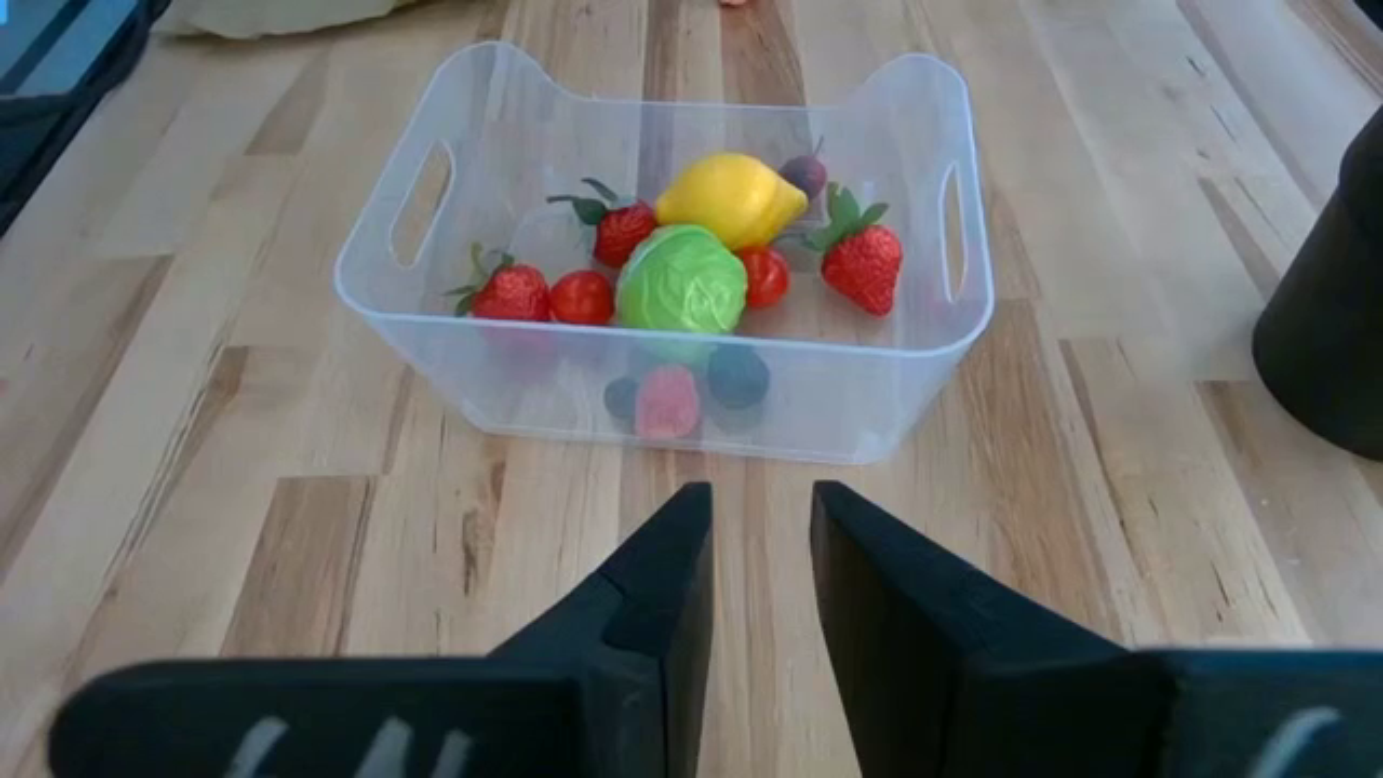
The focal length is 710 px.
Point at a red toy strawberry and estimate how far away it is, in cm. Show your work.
Location: (861, 247)
Edge pixels: (842, 292), (877, 204)
Size in pixels = √((877 - 842)² + (292 - 204)²) = 95 px
True size ≈ 4.1 cm
Distance = focal length · true size / size in pixels = 710 · 4.1 / 95 = 30.6 cm
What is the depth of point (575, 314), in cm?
28.4
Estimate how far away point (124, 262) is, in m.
0.33
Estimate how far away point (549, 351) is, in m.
0.21
